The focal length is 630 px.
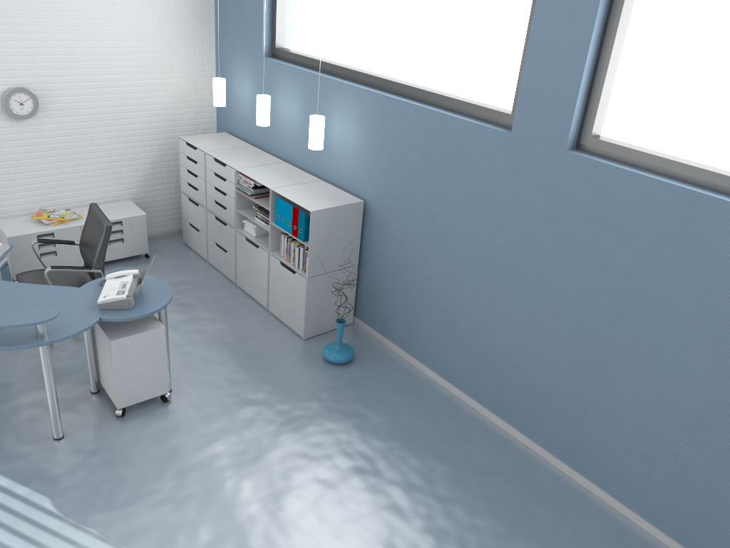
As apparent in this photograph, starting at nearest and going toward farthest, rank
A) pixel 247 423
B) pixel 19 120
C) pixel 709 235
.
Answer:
pixel 709 235
pixel 247 423
pixel 19 120

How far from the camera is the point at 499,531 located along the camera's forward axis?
11.9 feet

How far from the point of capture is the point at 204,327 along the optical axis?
17.4 ft

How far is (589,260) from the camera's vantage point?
3.66 meters

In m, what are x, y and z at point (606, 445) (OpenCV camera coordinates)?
(1.47, 1.04, 3.85)

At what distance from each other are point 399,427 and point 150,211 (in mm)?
3833

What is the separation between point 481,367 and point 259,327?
195cm

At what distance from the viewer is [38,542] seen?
3.31 m

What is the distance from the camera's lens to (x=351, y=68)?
5.09 metres

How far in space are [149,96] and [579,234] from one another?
14.7ft

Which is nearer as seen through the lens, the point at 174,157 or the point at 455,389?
the point at 455,389

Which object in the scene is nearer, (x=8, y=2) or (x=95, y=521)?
(x=95, y=521)

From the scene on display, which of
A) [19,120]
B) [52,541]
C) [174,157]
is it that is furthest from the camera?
[174,157]

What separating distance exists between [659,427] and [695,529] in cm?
59

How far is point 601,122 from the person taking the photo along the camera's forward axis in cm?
358

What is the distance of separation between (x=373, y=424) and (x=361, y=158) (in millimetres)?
2074

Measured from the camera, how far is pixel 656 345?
11.3 feet

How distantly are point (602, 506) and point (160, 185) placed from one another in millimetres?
5135

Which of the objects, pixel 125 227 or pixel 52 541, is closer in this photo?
pixel 52 541

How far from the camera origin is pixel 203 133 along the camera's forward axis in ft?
22.1

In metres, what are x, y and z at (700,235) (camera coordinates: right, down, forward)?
(1.67, -0.19, 3.14)

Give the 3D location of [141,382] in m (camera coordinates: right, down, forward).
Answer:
(-1.49, 0.73, 4.22)

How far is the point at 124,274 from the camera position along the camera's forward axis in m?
4.25
